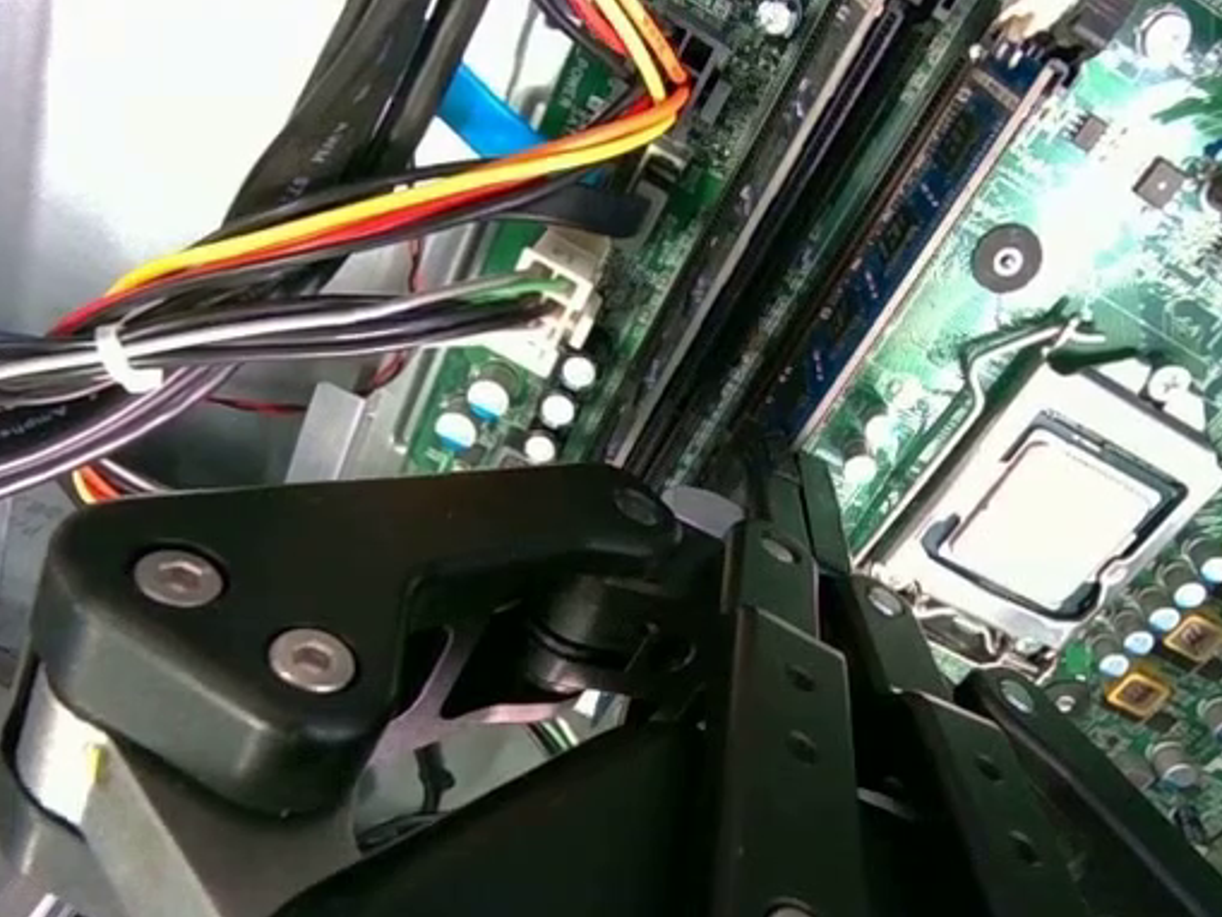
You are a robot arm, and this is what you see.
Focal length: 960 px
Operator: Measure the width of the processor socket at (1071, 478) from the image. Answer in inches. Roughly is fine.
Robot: 2in or so.
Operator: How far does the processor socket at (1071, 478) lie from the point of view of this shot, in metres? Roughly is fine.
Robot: That's 0.18m.
